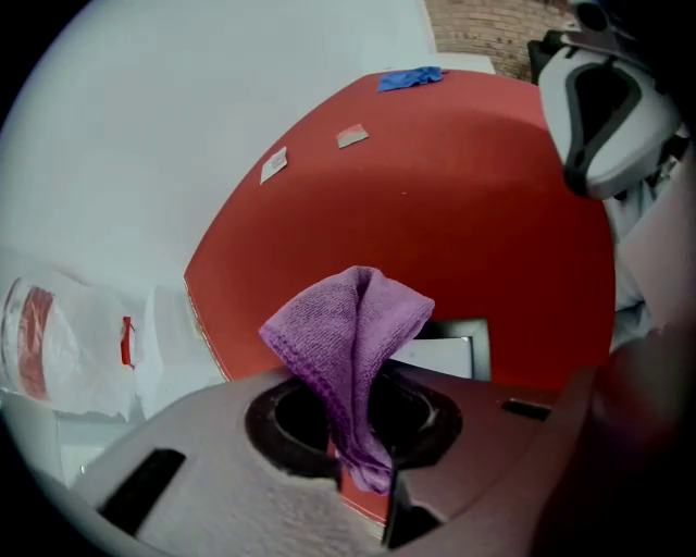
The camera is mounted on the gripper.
Input: Say how far the purple cloth near (x=353, y=327) is from the surface at (x=476, y=264). (in centimetres) No need to be exact. Number only.
Output: 13
Input: Say how far the surface at (x=224, y=178) is from the surface at (x=362, y=323). (in centimetres) No need to be exact. Number only.
Output: 57
Input: Say how far the surface at (x=266, y=267) is from the surface at (x=338, y=298). (in centimetres) No need to be exact. Number only.
Output: 18
Input: Say how far the surface at (x=260, y=362) is from the surface at (x=382, y=319). (in centimetres) No need to be exact. Number only.
Output: 18
Input: closer to camera: the surface at (x=476, y=264) or the purple cloth near (x=353, y=327)?
Output: purple cloth near (x=353, y=327)
Input: Which is the more faraway one, the surface at (x=382, y=319) or the surface at (x=260, y=362)?
Output: surface at (x=260, y=362)
Input: Which one is more distant from the lens: the surface at (x=362, y=323) or the surface at (x=266, y=267)?
Output: surface at (x=266, y=267)
Input: What is the depth value of the surface at (x=224, y=178) in centimetres? No need to be exact. Number only.
Output: 37
